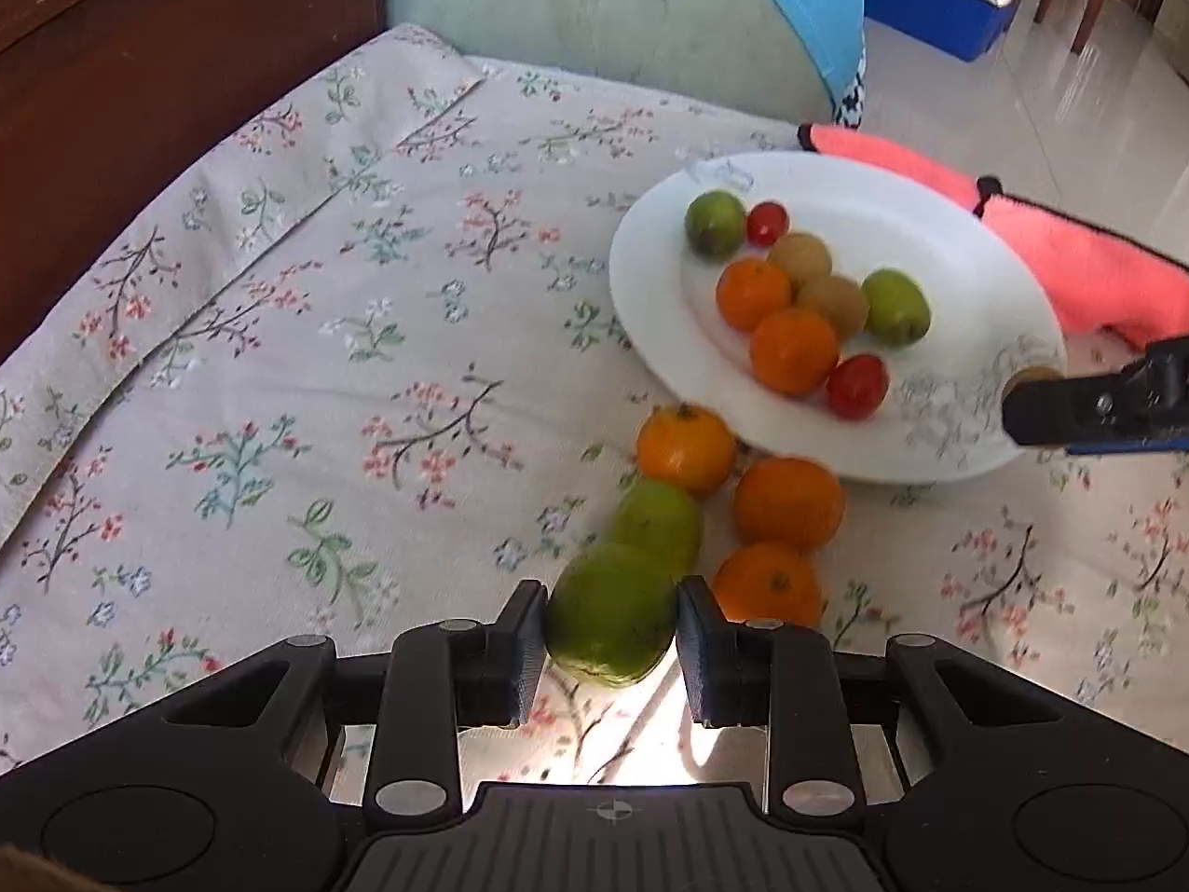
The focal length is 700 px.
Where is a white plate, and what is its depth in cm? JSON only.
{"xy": [939, 429], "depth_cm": 24.1}
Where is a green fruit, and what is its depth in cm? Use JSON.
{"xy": [613, 606], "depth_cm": 14.2}
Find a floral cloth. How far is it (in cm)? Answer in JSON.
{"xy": [348, 391], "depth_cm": 24.4}
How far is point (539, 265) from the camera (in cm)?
29.8
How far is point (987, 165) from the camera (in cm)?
109.9
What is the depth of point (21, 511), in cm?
18.8
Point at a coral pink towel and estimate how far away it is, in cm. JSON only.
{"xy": [1105, 281], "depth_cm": 28.6}
